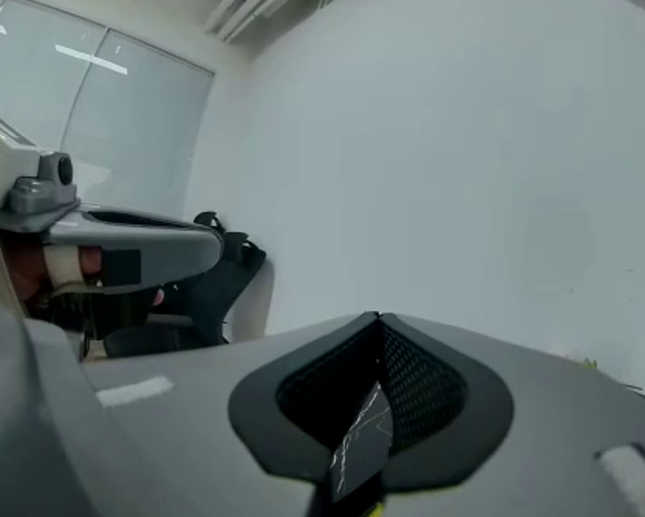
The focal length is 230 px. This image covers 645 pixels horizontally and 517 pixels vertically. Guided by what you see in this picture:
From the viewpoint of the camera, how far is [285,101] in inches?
48.40

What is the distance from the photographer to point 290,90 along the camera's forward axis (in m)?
1.203

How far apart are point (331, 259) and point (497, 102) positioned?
82.6 centimetres

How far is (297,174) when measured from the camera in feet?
3.692

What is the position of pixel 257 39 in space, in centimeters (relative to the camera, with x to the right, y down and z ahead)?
(-78.5, -203.6, 169.8)

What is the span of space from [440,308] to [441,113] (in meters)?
0.633

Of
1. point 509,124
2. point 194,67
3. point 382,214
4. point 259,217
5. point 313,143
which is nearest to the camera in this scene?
point 509,124

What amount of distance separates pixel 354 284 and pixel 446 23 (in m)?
1.086

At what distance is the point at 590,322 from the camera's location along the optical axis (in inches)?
13.98

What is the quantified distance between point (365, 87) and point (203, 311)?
1372mm

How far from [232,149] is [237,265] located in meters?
1.020

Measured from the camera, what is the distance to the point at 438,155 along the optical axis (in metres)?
0.614

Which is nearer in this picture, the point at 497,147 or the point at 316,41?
the point at 497,147

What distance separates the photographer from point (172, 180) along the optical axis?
1.778 meters

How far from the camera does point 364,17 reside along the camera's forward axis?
790 millimetres

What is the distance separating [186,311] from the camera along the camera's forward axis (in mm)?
1389

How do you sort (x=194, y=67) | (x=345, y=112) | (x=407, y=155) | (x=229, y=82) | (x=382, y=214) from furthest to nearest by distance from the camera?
(x=229, y=82) > (x=194, y=67) > (x=345, y=112) > (x=382, y=214) > (x=407, y=155)

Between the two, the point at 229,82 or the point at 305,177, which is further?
the point at 229,82

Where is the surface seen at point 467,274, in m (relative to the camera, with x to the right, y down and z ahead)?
(0.405, 0.063, 0.588)

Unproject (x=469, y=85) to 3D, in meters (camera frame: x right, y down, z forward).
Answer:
(0.446, -0.537, 0.503)

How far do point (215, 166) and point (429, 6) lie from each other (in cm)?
202.9

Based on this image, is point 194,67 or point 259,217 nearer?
point 259,217

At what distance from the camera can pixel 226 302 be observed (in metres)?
1.208
